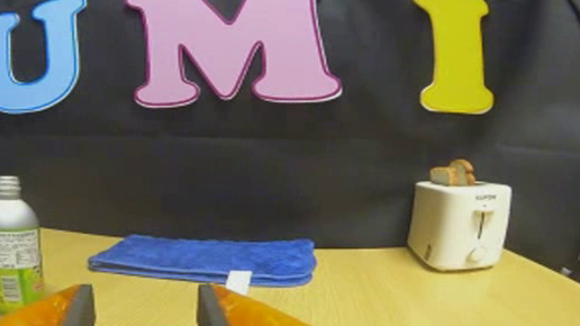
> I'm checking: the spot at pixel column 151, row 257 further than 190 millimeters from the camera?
Yes.
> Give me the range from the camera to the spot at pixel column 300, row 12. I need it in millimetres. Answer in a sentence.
The spot at pixel column 300, row 12 is at a depth of 502 millimeters.
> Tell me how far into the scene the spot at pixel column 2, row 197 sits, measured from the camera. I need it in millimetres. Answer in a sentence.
From the viewpoint of this photo, the spot at pixel column 2, row 197 is 216 millimeters away.
